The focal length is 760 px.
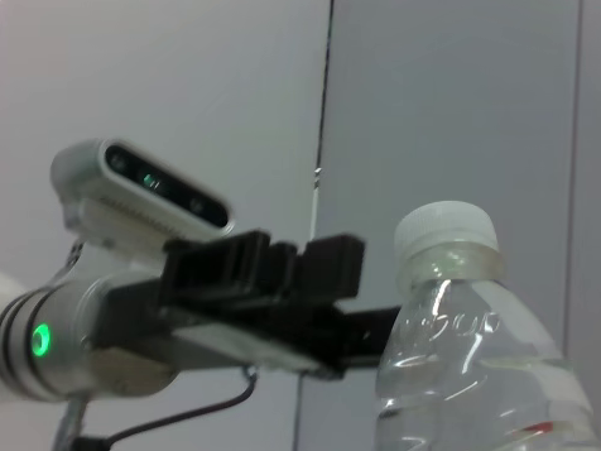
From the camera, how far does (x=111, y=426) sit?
86.1 centimetres

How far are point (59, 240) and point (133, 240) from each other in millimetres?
536

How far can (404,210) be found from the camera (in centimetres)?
83.6

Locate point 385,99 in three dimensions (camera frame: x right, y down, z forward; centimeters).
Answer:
(9.9, -14.8, 88.9)

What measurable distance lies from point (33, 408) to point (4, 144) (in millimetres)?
282

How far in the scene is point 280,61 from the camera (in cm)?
96.5

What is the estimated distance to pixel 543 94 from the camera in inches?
26.99

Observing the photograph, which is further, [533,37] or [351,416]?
[351,416]

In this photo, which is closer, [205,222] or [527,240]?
[205,222]

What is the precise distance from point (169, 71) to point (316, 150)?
21.0 centimetres

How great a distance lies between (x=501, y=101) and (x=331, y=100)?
306mm

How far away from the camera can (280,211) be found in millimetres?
959

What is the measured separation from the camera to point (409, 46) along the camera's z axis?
860 mm

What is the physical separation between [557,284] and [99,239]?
17.30 inches

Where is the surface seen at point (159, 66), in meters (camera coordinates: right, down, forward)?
(-0.164, -0.186, 0.897)

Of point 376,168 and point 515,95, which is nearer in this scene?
point 515,95

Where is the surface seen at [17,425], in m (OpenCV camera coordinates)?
(-0.298, 0.210, 0.821)

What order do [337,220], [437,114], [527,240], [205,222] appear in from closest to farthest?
1. [205,222]
2. [527,240]
3. [437,114]
4. [337,220]

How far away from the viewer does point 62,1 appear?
85.3 centimetres

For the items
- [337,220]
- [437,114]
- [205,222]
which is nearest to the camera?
[205,222]

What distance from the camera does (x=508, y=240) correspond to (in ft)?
2.302

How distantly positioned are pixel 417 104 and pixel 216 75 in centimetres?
25.1

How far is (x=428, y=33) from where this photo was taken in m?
0.836
